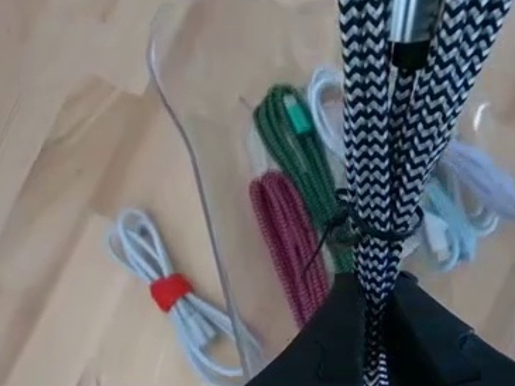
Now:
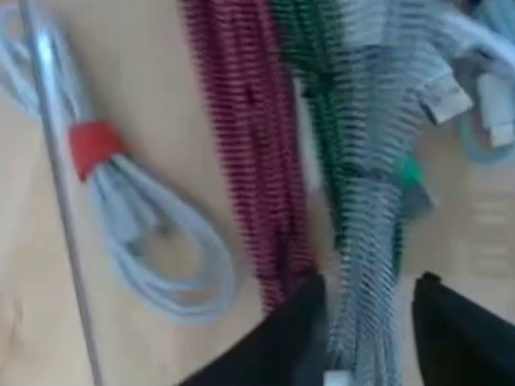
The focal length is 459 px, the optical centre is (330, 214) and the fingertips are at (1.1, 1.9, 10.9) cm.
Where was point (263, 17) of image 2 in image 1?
[300, 208]
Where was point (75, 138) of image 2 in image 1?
[163, 284]
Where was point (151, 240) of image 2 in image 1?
[210, 344]
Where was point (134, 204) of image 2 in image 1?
[200, 323]
